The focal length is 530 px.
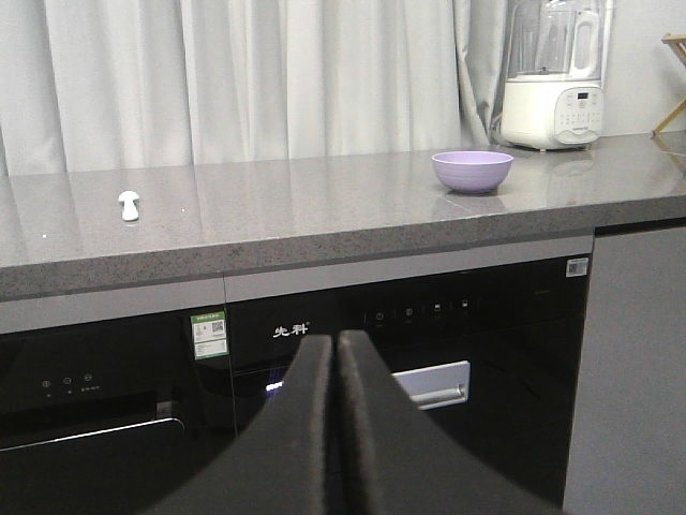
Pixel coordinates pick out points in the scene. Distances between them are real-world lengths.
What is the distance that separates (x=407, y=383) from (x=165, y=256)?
0.422m

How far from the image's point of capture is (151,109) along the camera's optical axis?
3.938 ft

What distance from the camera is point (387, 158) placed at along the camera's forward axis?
1.274 m

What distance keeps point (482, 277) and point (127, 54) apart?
88.8 centimetres

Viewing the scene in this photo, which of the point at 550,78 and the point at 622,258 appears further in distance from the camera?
the point at 550,78

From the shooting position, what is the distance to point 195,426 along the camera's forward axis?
29.63 inches

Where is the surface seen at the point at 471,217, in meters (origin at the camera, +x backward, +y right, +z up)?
(-0.763, 0.200, 0.025)

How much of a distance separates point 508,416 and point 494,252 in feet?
1.004

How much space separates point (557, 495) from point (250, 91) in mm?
1051

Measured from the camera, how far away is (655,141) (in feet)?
4.630

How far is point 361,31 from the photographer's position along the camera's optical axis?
1281 millimetres

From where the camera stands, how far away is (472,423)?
2.933 ft

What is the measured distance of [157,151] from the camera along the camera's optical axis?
4.036 feet

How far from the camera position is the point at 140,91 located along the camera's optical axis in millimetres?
1186

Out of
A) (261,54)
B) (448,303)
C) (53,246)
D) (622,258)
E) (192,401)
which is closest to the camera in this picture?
(53,246)

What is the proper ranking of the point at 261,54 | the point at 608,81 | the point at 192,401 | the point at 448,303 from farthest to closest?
the point at 608,81, the point at 261,54, the point at 448,303, the point at 192,401

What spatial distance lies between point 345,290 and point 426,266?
0.125 m

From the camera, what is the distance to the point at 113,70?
1.174 metres

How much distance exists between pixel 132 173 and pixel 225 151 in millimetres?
224

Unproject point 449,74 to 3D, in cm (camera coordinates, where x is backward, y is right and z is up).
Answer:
(-136.3, 30.1, 40.9)

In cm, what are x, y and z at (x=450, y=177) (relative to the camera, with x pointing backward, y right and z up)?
(-87.4, 19.6, 9.4)

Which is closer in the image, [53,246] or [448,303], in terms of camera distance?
[53,246]
